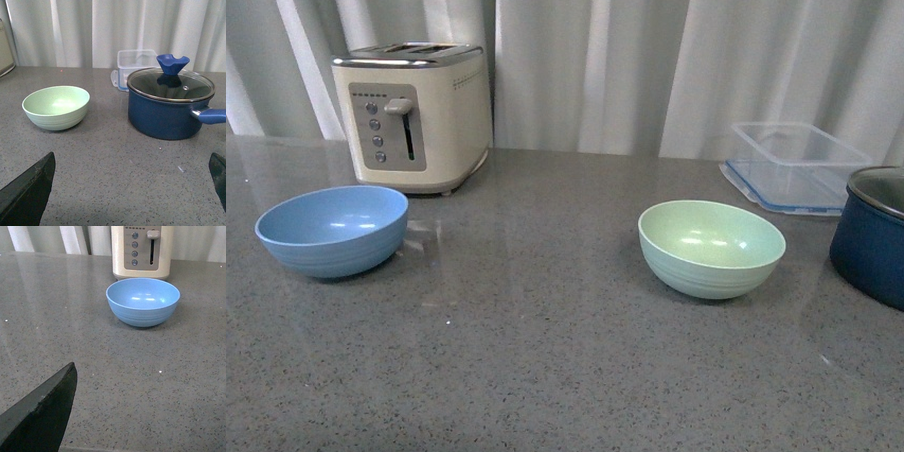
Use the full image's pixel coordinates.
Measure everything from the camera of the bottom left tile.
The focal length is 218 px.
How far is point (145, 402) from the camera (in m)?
0.263
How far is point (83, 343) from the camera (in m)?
0.355
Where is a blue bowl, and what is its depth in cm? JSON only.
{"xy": [143, 302], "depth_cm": 45.6}
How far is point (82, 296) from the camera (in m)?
0.505
